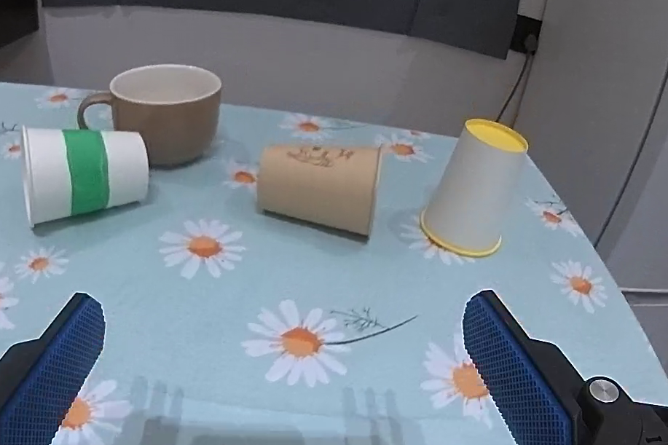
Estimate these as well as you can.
Question: width of the brown paper cup at x=320, y=187? Roughly is fine.
Answer: 60 mm.

Question: the depth at the brown paper cup at x=320, y=187? Roughly is fine.
Answer: 311 mm.

Question: Next: overall length of the brown paper cup at x=320, y=187. Roughly is fine.
Answer: 87 mm.

